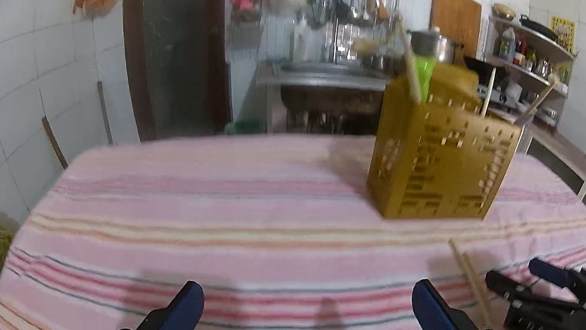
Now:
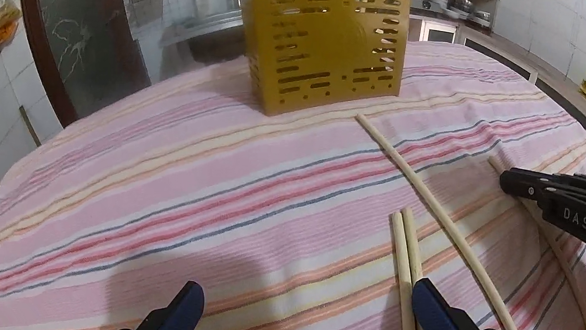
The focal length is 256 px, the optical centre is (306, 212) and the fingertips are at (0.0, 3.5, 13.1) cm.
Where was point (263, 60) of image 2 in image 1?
[398, 174]
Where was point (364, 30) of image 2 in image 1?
[478, 165]
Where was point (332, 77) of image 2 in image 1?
[443, 199]
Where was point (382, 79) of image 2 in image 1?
[476, 205]
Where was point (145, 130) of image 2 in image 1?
[267, 192]
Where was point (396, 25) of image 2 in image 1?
[501, 162]
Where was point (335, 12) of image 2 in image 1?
[465, 147]
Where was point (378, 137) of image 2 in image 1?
[467, 266]
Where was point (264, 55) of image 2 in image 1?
[401, 170]
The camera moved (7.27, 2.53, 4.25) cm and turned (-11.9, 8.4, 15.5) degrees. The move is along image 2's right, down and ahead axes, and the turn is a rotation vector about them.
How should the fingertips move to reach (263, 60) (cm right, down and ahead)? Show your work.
In image 1: (398, 174)
Lens distortion: too large to triangulate
Depth by eye ≈ 18.3 cm
Right of the camera ≈ -3.5 cm
Down from the camera ≈ -12.5 cm
From the fingertips = (right, down, depth) − fingertips = (-3.5, -12.5, 18.3) − (0.0, 3.5, 13.1) = (-3.5, -16.0, 5.2) cm
Between the fingers? no
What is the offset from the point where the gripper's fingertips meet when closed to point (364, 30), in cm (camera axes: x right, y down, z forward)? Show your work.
In image 1: (478, 165)
Lens distortion: too large to triangulate
Depth by eye ≈ 18.5 cm
Right of the camera ≈ 5.3 cm
Down from the camera ≈ -16.5 cm
From the fingertips = (right, down, depth) − fingertips = (5.3, -16.5, 18.5) − (0.0, 3.5, 13.1) = (5.3, -20.0, 5.4) cm
Between the fingers? no
